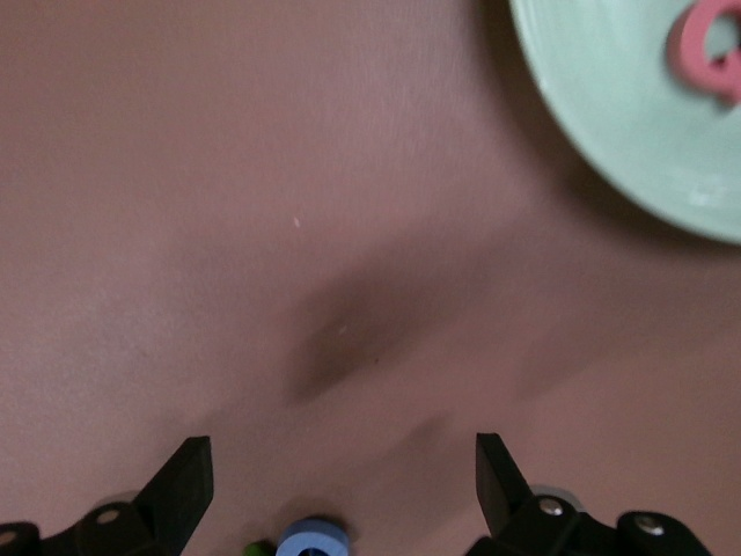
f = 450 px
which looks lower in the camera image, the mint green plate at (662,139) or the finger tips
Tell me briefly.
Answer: In the camera image, the finger tips appear lower than the mint green plate at (662,139).
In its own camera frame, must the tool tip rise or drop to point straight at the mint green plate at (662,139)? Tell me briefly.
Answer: Move the hand up.
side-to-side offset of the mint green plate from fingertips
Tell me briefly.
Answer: 0.115 m to the right, approximately.
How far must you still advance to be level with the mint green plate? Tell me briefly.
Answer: About 0.007 m along the axis.
